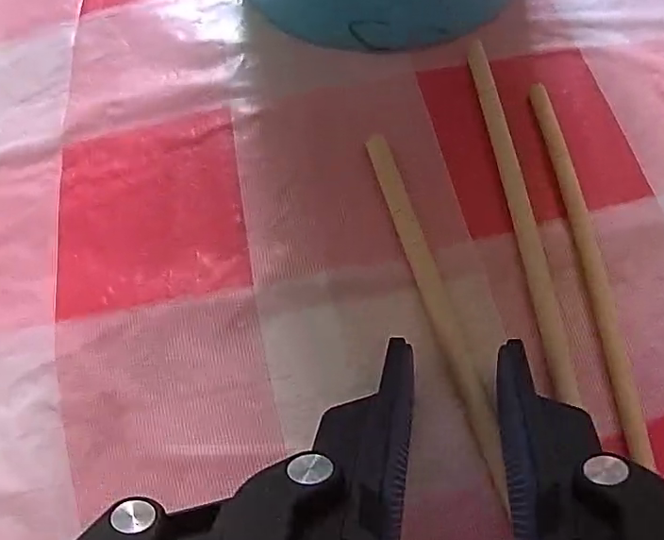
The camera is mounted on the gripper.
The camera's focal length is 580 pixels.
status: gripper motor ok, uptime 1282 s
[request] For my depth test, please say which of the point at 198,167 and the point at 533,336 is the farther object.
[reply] the point at 198,167
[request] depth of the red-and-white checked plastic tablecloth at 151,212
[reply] 0.153 m
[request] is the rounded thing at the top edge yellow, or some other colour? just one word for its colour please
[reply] blue
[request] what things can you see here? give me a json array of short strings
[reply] ["wooden sticks", "checked tablecloth", "blue object at the top edge", "black gripper jaws"]
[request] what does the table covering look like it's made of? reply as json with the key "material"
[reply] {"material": "plastic"}
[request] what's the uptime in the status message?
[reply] 1282 s
